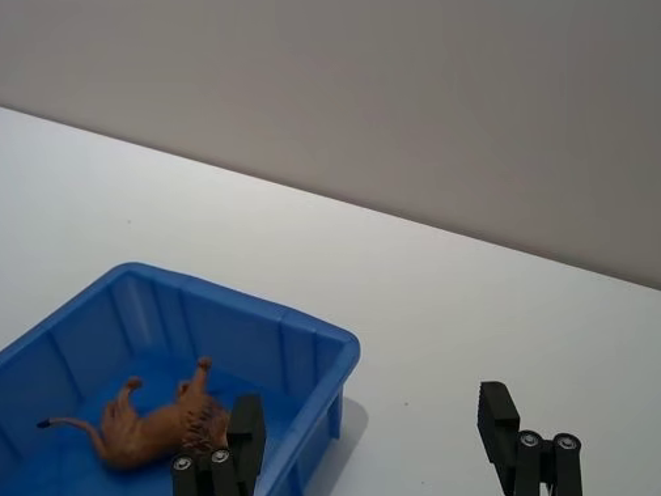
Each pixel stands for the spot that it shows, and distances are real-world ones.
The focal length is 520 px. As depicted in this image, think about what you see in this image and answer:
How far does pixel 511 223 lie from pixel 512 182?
4.2 cm

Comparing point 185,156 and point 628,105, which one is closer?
point 628,105

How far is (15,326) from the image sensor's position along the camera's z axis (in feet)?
1.359

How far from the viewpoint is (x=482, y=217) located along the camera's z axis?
499 millimetres

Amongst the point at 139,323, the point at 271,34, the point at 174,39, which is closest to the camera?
the point at 139,323

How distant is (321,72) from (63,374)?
0.348 meters

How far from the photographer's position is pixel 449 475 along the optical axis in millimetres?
300

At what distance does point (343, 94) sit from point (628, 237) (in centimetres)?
29.3

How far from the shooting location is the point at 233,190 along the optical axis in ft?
1.919

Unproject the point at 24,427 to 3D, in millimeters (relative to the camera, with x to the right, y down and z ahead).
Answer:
(-177, 104, 300)

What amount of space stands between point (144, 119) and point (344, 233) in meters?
0.321

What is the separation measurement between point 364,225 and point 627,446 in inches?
11.90

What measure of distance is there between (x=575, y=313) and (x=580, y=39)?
214 millimetres

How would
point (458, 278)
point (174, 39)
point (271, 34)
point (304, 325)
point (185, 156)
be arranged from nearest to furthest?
point (304, 325), point (458, 278), point (271, 34), point (174, 39), point (185, 156)

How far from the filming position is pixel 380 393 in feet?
1.155

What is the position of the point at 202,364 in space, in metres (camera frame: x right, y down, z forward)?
(-0.081, 0.074, 0.327)

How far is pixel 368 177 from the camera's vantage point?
0.541 m

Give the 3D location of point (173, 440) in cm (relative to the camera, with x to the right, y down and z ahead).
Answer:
(-8.9, 11.0, 29.2)

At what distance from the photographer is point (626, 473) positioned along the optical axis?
0.298 m

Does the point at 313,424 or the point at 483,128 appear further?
the point at 483,128

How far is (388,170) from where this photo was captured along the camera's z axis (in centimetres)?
52.6

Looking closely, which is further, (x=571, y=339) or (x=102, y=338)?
(x=571, y=339)

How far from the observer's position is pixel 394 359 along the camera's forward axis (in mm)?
378
